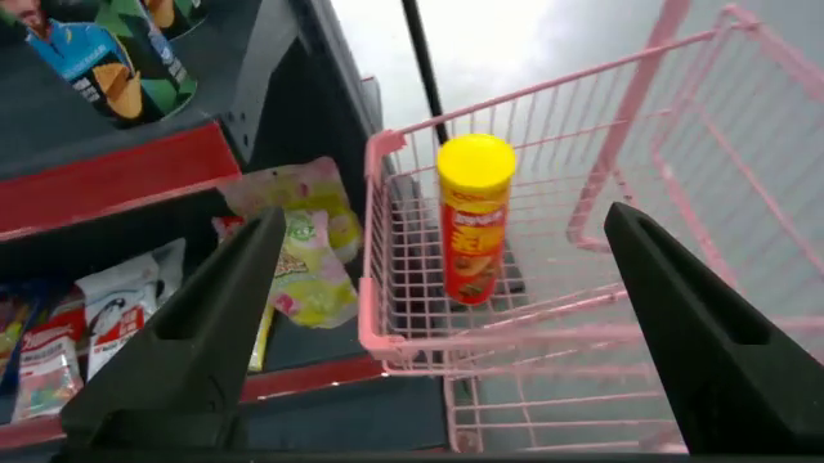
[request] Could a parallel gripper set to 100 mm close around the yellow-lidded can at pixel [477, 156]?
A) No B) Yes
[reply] B
